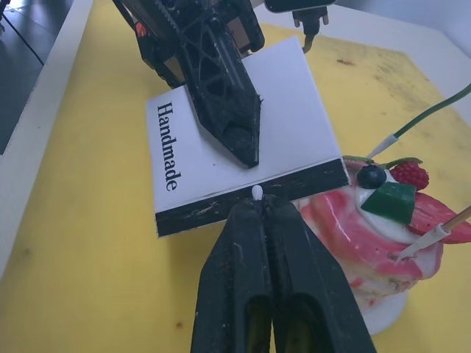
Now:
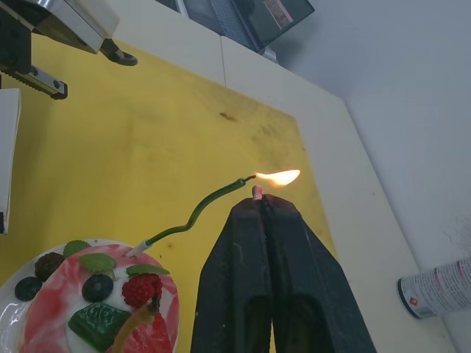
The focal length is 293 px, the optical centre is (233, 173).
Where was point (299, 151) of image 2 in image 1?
[424, 82]
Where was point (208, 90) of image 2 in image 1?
[317, 42]
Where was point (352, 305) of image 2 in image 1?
on the gripper
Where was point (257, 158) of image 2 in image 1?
[389, 94]
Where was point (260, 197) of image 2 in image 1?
on the gripper
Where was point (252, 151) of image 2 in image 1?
[381, 88]
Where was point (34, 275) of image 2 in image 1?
hidden
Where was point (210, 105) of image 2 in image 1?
[325, 55]
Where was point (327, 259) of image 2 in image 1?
on the gripper
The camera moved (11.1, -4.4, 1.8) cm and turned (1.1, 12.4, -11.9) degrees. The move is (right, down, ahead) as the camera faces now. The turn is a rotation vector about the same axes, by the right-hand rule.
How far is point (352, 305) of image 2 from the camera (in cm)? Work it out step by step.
In image 1: it moves with the camera, so can't triangulate
Estimated depth ≈ 6.0 cm
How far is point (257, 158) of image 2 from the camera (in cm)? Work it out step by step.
In image 1: (389, 94)
Lens distortion: small
Corrected for the turn = (389, 94) rotated by (-1.1, -12.4, 11.9) degrees = (326, 131)
Shift in x = 326 − 257 = 69 px
Pixels from centre = 326 − 233 = 93 px
Depth = (focal length × move right − pixels from centre × move ahead) / shift = (293 × 11.1 − 93 × 1.8) / 69 = (3252.3 − 167.4) / 69 = 3084.9 / 69 = 44.7 cm
